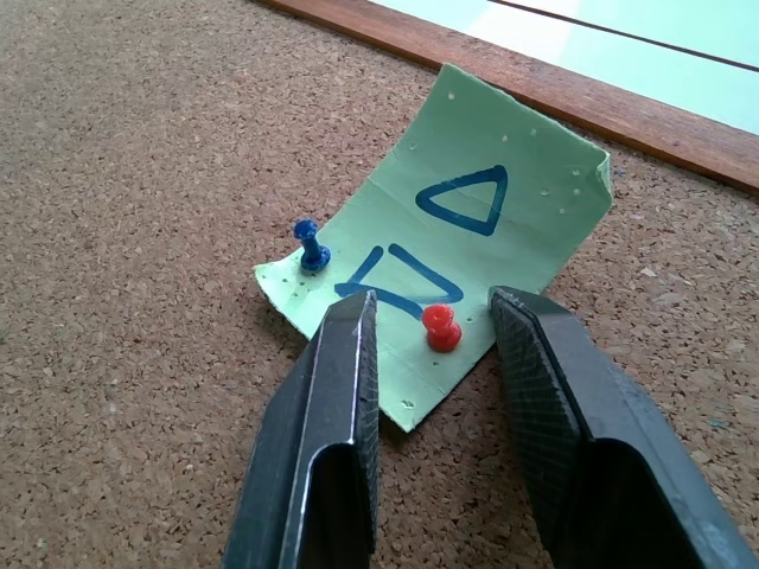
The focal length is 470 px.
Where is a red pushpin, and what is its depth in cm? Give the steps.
Position in the image: (441, 328)
Endpoints: (436, 304), (448, 352)
Size in pixels = sqrt((448 - 436)^2 + (352 - 304)^2) = 49 px
Real size: about 1.1 cm
Distance = focal length * real size / size in pixels = 470 * 1.1 / 49 = 10.6 cm
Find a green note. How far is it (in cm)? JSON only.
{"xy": [473, 254], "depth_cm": 10.9}
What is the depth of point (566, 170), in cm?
10.0
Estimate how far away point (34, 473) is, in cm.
9.9
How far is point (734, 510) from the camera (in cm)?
8.0
